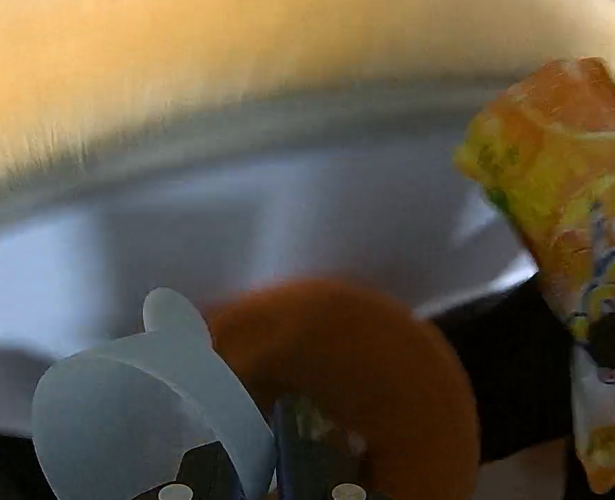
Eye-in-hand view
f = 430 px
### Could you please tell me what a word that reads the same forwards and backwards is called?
A palindrome

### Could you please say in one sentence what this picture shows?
A close-up, partly blurry view shows a pale cup-like item, a round orange-brown object and a colourful crinkled packet near a silvery-grey curved surface.

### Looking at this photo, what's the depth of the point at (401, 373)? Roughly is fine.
Maybe 15 inches.

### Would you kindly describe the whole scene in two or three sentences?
A pale, translucent-looking cup-like item sits in the lower left, partly in front of a round orange-brown object, with dark gripper tips at the bottom edge. A crinkled yellow and orange packet is on the right. Behind them are dark areas, a smooth silvery-grey curved surface and a blurry tan surface across the top.

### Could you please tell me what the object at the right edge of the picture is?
A colourful crinkled packet

